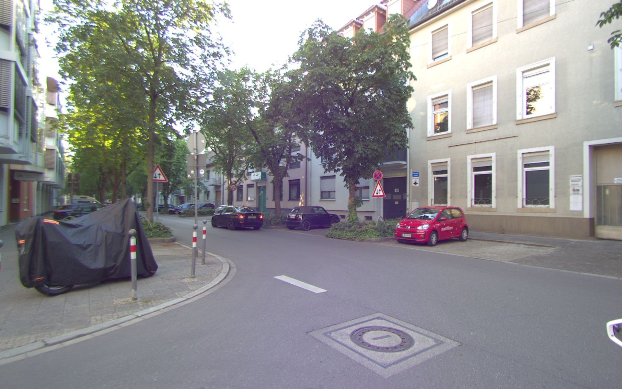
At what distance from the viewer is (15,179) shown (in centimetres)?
2284

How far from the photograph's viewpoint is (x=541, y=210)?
555 inches

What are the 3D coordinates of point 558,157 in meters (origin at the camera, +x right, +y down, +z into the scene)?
(10.47, -1.64, 13.61)

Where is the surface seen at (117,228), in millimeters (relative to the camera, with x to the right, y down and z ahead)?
(-3540, 541, 5775)

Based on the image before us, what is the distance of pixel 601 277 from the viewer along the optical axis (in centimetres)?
693

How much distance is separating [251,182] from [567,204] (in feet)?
101

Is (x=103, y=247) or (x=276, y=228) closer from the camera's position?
(x=103, y=247)

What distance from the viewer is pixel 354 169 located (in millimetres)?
15307

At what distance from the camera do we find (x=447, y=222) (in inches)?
513

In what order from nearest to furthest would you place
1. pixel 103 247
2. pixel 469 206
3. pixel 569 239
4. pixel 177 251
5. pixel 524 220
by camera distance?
pixel 103 247, pixel 177 251, pixel 569 239, pixel 524 220, pixel 469 206

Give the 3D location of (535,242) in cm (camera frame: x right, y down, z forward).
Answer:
(853, 167, 1221)

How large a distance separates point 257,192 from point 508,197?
27245mm

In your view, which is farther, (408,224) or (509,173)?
(509,173)

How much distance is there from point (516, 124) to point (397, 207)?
27.8ft

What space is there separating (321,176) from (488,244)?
16.5 metres

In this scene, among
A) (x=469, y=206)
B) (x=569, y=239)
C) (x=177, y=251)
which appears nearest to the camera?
(x=177, y=251)

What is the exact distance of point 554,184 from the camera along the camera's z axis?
1372 cm

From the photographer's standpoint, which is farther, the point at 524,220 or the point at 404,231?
the point at 524,220

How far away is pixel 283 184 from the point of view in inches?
1252

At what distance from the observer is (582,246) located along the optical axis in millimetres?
11032

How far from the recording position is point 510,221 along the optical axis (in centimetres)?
1508

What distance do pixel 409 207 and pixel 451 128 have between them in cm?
501

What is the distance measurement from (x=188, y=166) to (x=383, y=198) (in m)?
15.9
